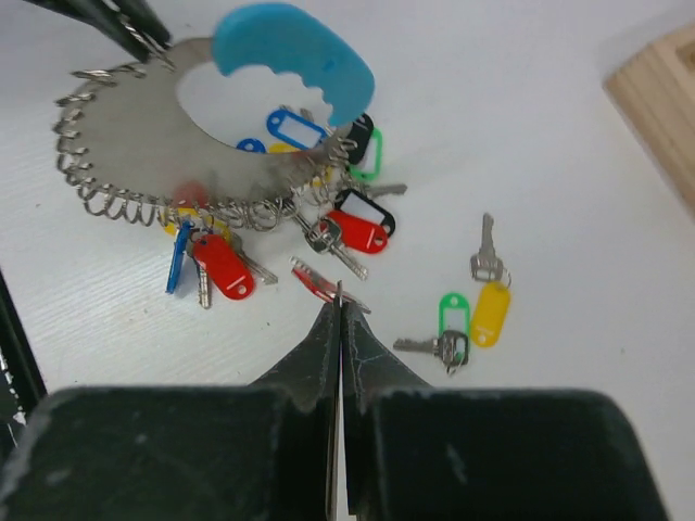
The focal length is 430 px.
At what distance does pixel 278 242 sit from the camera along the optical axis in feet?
0.96

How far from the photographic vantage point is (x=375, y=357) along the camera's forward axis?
9.4 cm

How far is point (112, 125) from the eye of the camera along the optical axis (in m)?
0.15

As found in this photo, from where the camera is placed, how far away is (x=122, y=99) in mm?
145

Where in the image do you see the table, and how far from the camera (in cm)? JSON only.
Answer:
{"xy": [586, 197], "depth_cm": 33.6}

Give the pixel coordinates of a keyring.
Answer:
(130, 142)

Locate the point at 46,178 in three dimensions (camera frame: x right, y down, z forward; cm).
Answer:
(-20.0, -5.6, 27.9)

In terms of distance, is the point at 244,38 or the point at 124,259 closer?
the point at 244,38

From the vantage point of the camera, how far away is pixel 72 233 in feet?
0.90

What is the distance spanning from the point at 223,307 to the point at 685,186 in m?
0.37

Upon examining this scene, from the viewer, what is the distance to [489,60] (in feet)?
1.16

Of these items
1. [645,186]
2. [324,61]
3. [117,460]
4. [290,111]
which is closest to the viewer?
[117,460]

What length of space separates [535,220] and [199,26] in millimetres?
297

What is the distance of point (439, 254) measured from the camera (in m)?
0.31

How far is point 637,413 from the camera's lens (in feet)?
0.99

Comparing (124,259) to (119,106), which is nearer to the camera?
(119,106)

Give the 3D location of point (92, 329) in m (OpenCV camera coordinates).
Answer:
(-0.159, 0.042, 0.263)

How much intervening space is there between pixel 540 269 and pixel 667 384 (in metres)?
0.13

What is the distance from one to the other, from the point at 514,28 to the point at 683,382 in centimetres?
31.5

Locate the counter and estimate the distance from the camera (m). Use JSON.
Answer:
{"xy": [544, 162], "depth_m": 0.338}
